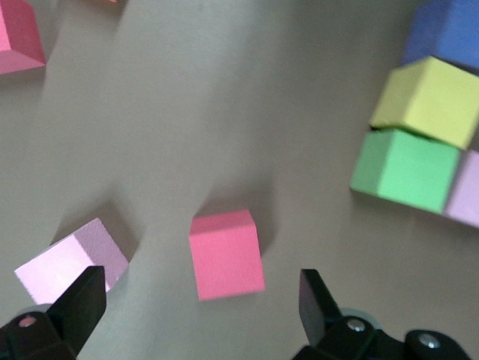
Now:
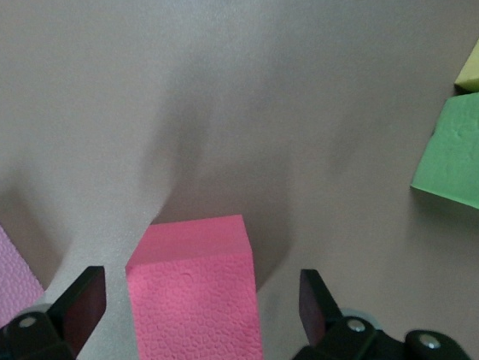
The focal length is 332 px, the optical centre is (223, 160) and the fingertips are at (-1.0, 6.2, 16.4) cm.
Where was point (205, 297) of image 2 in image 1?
[232, 251]
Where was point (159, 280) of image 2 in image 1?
[206, 242]
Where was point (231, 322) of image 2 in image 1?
[246, 265]
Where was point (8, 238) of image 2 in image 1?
[106, 230]
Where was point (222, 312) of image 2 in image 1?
[241, 259]
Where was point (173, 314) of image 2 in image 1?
[215, 260]
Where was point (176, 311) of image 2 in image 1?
[216, 259]
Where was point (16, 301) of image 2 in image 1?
[113, 269]
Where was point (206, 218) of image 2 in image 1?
[226, 212]
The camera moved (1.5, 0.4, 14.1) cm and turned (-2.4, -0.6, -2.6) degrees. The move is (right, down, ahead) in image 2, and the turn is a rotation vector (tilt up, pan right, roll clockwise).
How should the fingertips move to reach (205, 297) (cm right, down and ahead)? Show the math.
Same point in image 1: (232, 251)
Lens distortion: small
Corrected for the turn = (232, 251) rotated by (2.4, 0.6, 2.6) degrees = (232, 237)
Disparity in y = 237 - 297 = -60 px
Pixels from centre = 237 - 160 = 77 px
Depth = (focal length * move down - pixels from centre * move ahead) / disparity = (332 * 0.4 - 77 * 14.1) / (-60) = (132.8 - 1085.7) / (-60) = -952.9 / (-60) = 15.9 cm
Right of the camera = (x - centre x) * depth / focal length = (205 - 223) * 15.9 / 332 = -0.9 cm
Down from the camera = (y - centre y) * depth / focal length = (297 - 160) * 15.9 / 332 = 6.6 cm
Offset = (right, down, depth) - fingertips = (-0.9, 6.6, 15.9) - (-1.0, 6.2, 16.4) = (0.1, 0.4, -0.5) cm
Would the fingertips close on that exact spot? yes
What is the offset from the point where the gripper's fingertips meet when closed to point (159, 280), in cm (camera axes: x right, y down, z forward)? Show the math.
Same point in image 1: (206, 242)
Lens distortion: small
Corrected for the turn = (206, 242) rotated by (2.4, 0.6, 2.6) degrees = (206, 227)
Disparity in y = 227 - 280 = -53 px
Pixels from centre = 227 - 160 = 67 px
Depth = (focal length * move down - pixels from centre * move ahead) / disparity = (332 * 0.4 - 67 * 14.1) / (-53) = (132.8 - 944.7) / (-53) = -811.9 / (-53) = 15.3 cm
Right of the camera = (x - centre x) * depth / focal length = (159 - 223) * 15.3 / 332 = -2.9 cm
Down from the camera = (y - centre y) * depth / focal length = (280 - 160) * 15.3 / 332 = 5.5 cm
Offset = (right, down, depth) - fingertips = (-2.9, 5.5, 15.3) - (-1.0, 6.2, 16.4) = (-1.9, -0.7, -1.1) cm
Would the fingertips close on that exact spot? yes
